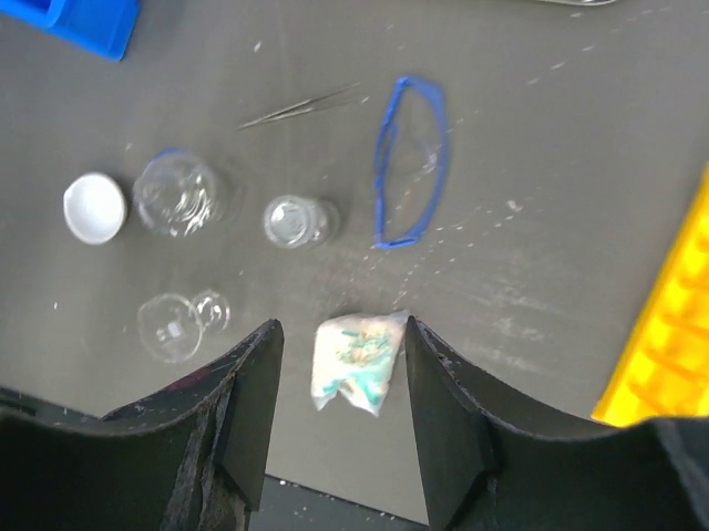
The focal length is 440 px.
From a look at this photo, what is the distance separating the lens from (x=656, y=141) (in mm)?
356

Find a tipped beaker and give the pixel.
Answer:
(178, 323)

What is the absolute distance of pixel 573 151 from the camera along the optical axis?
0.37 metres

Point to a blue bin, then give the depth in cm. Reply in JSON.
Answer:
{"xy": [78, 22], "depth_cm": 35.8}

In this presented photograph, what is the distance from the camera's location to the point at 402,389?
15.97 inches

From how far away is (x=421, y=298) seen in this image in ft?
1.30

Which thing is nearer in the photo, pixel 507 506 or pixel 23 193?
pixel 507 506

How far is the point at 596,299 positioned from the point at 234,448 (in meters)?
0.37

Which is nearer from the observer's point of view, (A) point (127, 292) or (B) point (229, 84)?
(B) point (229, 84)

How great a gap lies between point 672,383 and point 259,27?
47.6 centimetres

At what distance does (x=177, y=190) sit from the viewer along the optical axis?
354 mm

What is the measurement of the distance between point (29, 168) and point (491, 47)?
0.47 m

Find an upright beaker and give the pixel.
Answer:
(178, 194)

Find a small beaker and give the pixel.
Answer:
(294, 221)

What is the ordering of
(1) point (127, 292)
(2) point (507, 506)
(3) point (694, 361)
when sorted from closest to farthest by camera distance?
1. (2) point (507, 506)
2. (3) point (694, 361)
3. (1) point (127, 292)

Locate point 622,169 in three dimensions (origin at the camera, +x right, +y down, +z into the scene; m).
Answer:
(0.225, -0.084, 0.362)

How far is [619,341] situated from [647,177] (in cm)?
14.1

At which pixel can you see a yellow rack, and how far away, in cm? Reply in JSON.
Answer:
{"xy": [665, 354], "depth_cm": 35.6}

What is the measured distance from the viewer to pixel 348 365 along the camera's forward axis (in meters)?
0.37

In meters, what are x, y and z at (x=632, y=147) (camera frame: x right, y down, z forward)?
(0.232, -0.102, 0.359)

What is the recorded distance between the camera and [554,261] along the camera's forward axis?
0.38m

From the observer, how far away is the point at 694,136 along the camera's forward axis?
352mm

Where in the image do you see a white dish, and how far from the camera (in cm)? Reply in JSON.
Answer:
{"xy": [94, 206], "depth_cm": 41.6}
